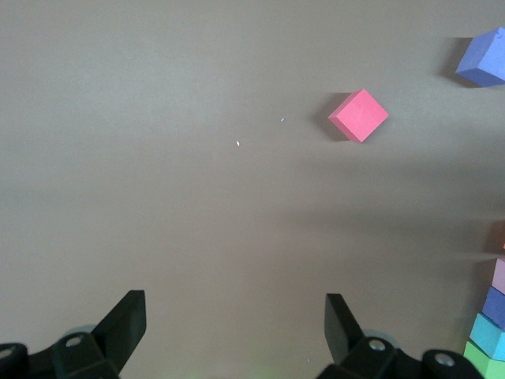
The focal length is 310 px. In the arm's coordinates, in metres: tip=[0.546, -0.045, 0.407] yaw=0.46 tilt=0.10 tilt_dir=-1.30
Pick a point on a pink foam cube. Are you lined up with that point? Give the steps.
Pink foam cube: pixel (358, 116)
Where the gripper would land: (253, 185)
Error right in the picture ≈ 0.172 m
Error up in the picture ≈ 0.118 m
Picture right, in the arm's axes = (cos(yaw), sin(yaw)) = (cos(0.46), sin(0.46)) = (0.896, 0.444)
Picture up, in the arm's axes = (-sin(yaw), cos(yaw)) = (-0.444, 0.896)
Move = error right × picture right + error up × picture up = 0.172 × (0.896, 0.444) + 0.118 × (-0.444, 0.896) = (0.102, 0.182) m
Goal = tip + move = (0.546, -0.045) + (0.102, 0.182) = (0.648, 0.137) m
Distance to move = √(0.102² + 0.182²) = 0.209 m
Lined up (within 0.02 m)? 0.209 ≥ 0.02, so no
